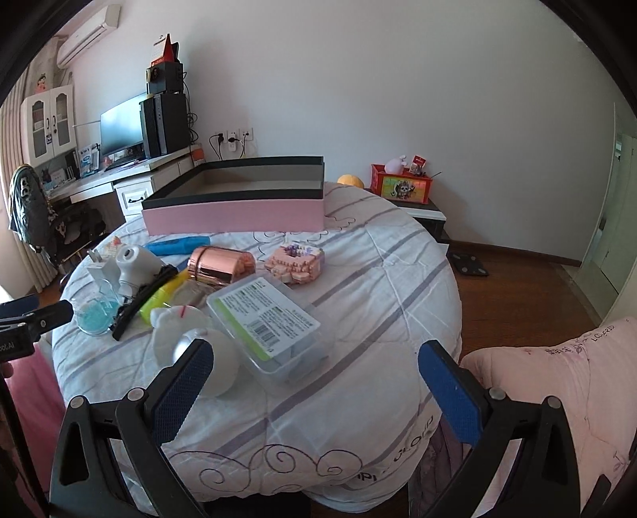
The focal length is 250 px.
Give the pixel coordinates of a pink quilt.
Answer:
[557, 379]

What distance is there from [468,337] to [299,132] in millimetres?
1463

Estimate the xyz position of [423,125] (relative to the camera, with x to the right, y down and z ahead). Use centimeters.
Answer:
(66.9, -90.5, 119.9)

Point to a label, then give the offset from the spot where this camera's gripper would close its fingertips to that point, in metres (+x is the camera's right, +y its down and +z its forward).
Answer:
(267,319), offset (-0.032, -0.006, 0.028)

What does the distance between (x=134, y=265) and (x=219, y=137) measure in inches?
57.42

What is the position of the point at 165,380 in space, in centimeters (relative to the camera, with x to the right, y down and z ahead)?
(-5.4, 3.9, 7.2)

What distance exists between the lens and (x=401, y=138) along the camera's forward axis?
4.171 ft

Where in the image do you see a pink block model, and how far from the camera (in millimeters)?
(297, 263), 228 millimeters

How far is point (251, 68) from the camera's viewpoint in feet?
3.436

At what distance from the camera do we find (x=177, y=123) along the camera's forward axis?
1083mm

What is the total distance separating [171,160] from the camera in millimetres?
1099

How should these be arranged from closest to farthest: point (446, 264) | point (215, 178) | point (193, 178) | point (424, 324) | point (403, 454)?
1. point (403, 454)
2. point (424, 324)
3. point (446, 264)
4. point (193, 178)
5. point (215, 178)

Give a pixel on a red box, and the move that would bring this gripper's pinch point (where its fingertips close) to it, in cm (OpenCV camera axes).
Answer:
(400, 187), offset (48.3, -51.1, 112.3)

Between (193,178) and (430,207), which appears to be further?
(430,207)

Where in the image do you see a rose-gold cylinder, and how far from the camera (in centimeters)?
[221, 266], 20.1 centimeters

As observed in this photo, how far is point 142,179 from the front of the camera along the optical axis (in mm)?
937

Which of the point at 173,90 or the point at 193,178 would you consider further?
the point at 173,90

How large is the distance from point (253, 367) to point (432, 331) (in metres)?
0.145

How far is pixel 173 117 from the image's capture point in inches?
40.47

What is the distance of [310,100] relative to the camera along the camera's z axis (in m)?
1.176

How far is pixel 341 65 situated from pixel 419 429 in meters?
1.584

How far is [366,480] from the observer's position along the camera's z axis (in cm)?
11.7
